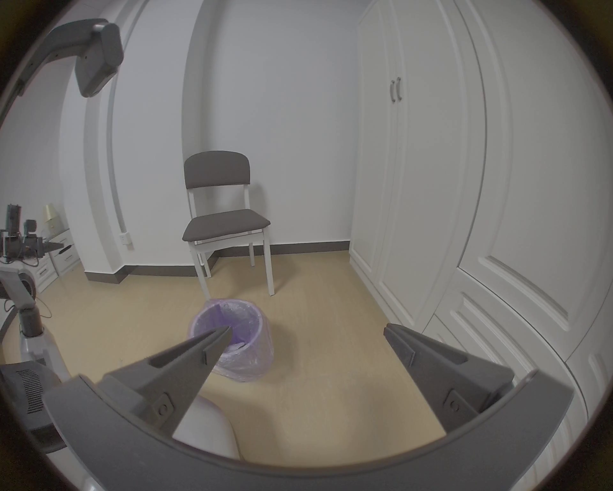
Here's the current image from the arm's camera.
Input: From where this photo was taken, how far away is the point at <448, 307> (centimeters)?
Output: 38.8
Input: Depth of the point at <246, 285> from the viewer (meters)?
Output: 0.999
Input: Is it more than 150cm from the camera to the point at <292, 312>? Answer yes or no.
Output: No.
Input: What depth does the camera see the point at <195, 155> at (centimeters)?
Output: 75.8
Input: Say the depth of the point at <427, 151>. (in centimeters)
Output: 43.2
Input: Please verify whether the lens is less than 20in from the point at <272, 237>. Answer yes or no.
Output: No.
